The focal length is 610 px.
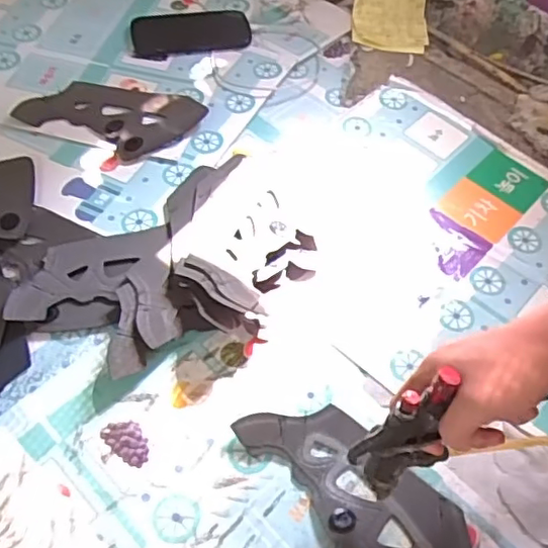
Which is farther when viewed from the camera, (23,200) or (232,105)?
(232,105)

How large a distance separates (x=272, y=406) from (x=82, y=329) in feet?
0.680

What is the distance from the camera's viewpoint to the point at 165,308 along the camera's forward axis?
616 millimetres

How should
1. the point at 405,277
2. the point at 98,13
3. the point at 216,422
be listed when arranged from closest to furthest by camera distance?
the point at 216,422 → the point at 405,277 → the point at 98,13

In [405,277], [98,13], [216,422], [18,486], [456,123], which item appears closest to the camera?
[18,486]

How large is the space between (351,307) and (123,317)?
0.234 m

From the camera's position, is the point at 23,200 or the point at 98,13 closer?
the point at 23,200

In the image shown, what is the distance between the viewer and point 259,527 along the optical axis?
0.520m

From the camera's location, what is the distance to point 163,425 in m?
0.570

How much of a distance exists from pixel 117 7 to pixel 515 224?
0.683 metres

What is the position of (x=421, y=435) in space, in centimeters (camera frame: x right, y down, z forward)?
(10.6, 11.7, 43.5)

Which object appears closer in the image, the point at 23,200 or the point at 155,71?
the point at 23,200

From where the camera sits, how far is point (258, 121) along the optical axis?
0.824 meters

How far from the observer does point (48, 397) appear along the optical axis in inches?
22.96

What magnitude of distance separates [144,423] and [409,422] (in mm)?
265

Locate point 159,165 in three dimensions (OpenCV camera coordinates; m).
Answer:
(-0.140, -0.133, 0.763)

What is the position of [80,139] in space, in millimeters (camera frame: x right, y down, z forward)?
(-245, -171, 795)

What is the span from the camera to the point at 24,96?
2.725 feet

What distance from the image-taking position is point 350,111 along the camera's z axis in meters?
0.843

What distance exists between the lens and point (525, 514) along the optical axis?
1.734 feet

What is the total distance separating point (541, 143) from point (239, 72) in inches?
16.91

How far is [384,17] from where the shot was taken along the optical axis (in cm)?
97.2

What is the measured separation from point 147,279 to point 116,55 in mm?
421
